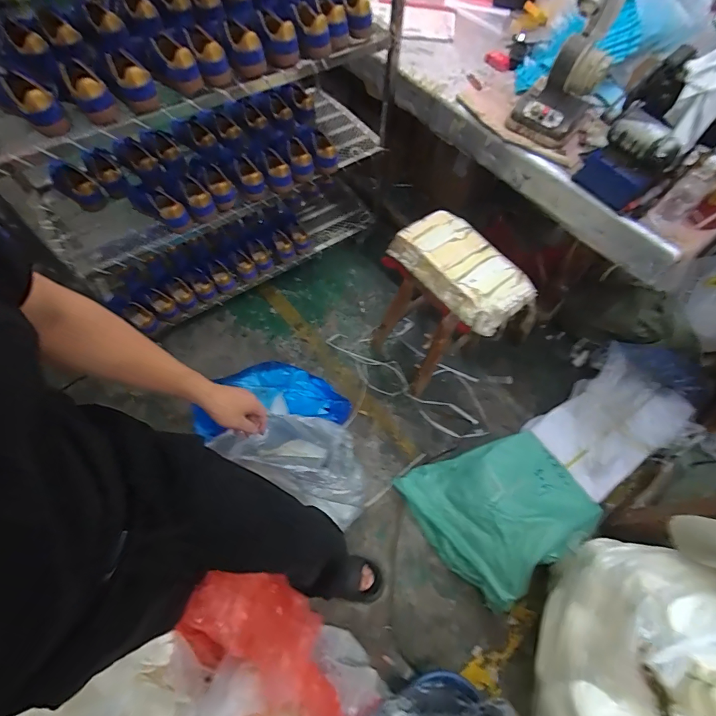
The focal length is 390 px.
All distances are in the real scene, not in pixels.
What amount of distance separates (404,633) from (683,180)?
1.466 metres

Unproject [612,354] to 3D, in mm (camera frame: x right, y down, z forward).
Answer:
(897, -13, 1389)

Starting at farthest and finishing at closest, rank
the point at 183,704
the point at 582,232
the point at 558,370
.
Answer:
1. the point at 558,370
2. the point at 582,232
3. the point at 183,704

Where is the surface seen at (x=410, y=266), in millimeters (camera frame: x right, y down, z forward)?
(160, -282, 1209)

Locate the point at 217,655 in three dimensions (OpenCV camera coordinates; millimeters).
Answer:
(-393, 834, 1104)

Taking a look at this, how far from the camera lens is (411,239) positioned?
125.3 cm

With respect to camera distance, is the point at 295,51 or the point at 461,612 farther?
the point at 461,612

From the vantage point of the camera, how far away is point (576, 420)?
4.703 feet

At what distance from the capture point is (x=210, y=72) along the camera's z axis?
1.008 meters

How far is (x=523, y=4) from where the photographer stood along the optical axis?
5.222ft

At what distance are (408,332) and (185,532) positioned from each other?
129.1 centimetres

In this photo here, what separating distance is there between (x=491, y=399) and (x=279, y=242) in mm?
1094

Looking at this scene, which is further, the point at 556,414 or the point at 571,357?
the point at 571,357

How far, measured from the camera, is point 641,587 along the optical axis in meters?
0.875

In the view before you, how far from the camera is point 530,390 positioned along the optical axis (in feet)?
5.196

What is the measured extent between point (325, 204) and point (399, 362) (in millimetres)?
857

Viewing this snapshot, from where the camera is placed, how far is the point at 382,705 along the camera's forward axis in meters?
0.973

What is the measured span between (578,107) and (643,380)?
0.967 metres

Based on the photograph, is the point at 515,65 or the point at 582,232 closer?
the point at 582,232

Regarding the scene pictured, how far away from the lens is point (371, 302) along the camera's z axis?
1.759 m

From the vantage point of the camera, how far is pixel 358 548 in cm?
133.2

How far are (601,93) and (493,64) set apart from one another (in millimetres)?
378

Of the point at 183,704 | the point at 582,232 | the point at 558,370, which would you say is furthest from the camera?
the point at 558,370
